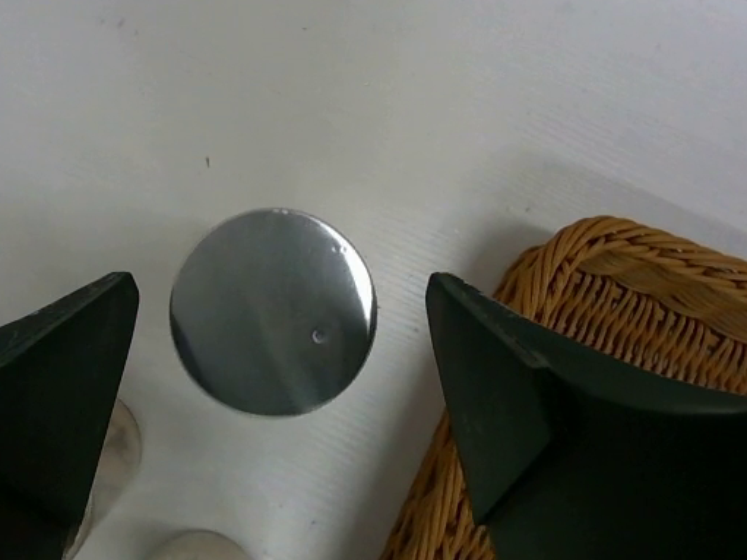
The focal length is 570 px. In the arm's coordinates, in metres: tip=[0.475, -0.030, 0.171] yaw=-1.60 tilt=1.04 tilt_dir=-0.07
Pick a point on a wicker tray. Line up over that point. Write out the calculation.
Wicker tray: pixel (683, 310)
Where the gripper would land: (278, 288)
Offset right in the picture ≈ 0.213 m
Offset up in the picture ≈ -0.007 m
Picture right, in the arm's axes = (cos(yaw), sin(yaw)) = (cos(-1.60), sin(-1.60)) = (-0.029, -1.000)
Picture up, in the arm's axes = (-sin(yaw), cos(yaw)) = (1.000, -0.029)
Move = offset right × picture right + offset up × picture up = 0.213 × (-0.029, -1.000) + (-0.007) × (1.000, -0.029) = (-0.013, -0.213) m
Target = tip + move = (0.475, -0.030) + (-0.013, -0.213) = (0.462, -0.243) m
Distance to move = √((-0.013)² + (-0.213)²) = 0.213 m
Already lined up (within 0.02 m)? 0.213 ≥ 0.02, so no
